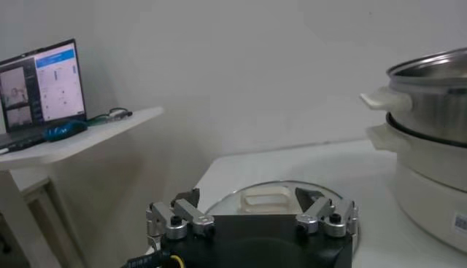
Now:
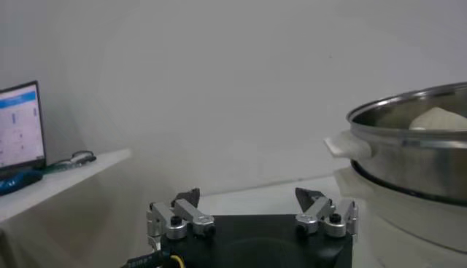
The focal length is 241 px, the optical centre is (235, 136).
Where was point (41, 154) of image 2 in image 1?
[81, 109]
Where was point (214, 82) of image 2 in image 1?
[244, 41]
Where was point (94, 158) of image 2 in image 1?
[130, 113]
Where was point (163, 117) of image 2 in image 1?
[193, 77]
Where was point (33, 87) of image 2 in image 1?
[72, 45]
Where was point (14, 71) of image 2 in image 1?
[52, 29]
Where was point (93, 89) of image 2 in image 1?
[126, 48]
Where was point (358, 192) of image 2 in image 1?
[393, 146]
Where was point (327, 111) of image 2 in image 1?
[361, 73]
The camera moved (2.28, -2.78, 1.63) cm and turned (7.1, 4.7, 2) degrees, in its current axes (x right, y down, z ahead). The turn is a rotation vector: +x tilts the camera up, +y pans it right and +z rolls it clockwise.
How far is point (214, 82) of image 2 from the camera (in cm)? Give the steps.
Match in image 1: (244, 41)
Lens distortion: small
Without the rotation = (244, 41) rotated by (-7.1, -4.7, -2) degrees = (222, 74)
Shift in x = 222 - 214 = 8 px, too small to triangulate
Depth by eye ≈ 67.9 cm
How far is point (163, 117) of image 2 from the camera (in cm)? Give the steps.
Match in image 1: (193, 77)
Lens distortion: small
Without the rotation = (193, 77) rotated by (-7.1, -4.7, -2) degrees = (172, 109)
Shift in x = 172 - 163 = 9 px, too small to triangulate
Depth by eye ≈ 72.4 cm
